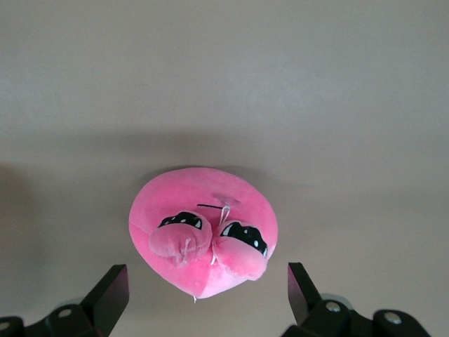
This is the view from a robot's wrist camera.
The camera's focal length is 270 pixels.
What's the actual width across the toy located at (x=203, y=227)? The toy located at (x=203, y=227): about 16.8 cm.
